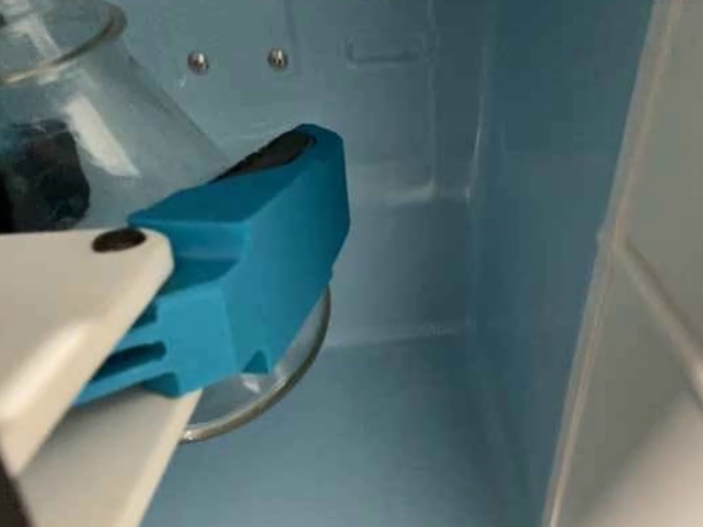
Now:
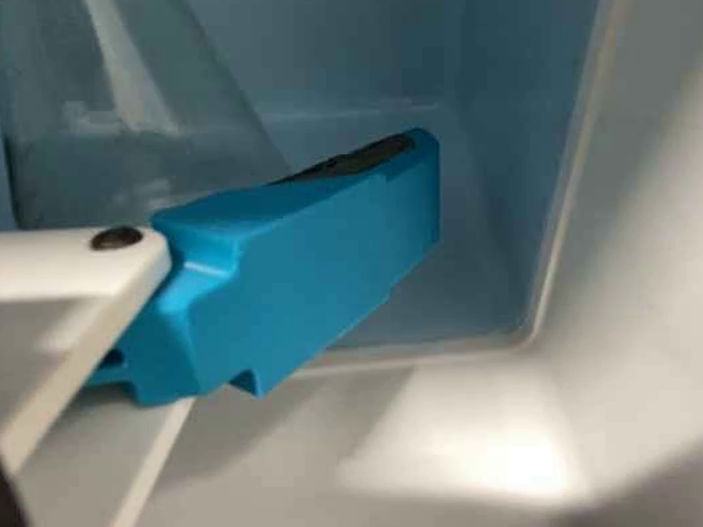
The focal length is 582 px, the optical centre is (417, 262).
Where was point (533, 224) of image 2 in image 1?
[536, 472]
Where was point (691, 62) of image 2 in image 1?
[618, 452]
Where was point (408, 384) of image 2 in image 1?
out of view
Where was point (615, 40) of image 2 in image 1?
[577, 396]
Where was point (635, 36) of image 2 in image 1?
[588, 405]
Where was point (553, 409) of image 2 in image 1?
out of view
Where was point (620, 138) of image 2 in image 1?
[586, 459]
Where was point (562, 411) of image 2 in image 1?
out of view
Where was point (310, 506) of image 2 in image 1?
out of view
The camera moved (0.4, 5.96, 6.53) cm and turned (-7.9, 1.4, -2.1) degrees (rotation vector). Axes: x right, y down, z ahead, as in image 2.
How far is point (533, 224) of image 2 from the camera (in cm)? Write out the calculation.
Match in image 1: (536, 472)
Lens distortion: small
Corrected for the turn = (536, 472) rotated by (7.9, -1.4, 2.1) degrees = (511, 388)
Shift in y = 388 - 224 = 164 px
Pixels from centre = 388 - 262 = 126 px
Depth = (focal length * move down - pixels from centre * move ahead) / shift = (582 * 5.96 - 126 * 6.53) / 164 = (3468.72 - 822.78) / 164 = 2645.94 / 164 = 16.1 cm
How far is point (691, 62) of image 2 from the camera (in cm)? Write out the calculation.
Match in image 1: (618, 452)
Lens distortion: small
Corrected for the turn = (618, 452) rotated by (7.9, -1.4, 2.1) degrees = (590, 372)
Shift in y = 372 - 62 = 310 px
Pixels from centre = 372 - 262 = 110 px
Depth = (focal length * move down - pixels from centre * move ahead) / shift = (582 * 5.96 - 110 * 6.53) / 310 = (3468.72 - 718.3) / 310 = 2750.42 / 310 = 8.9 cm
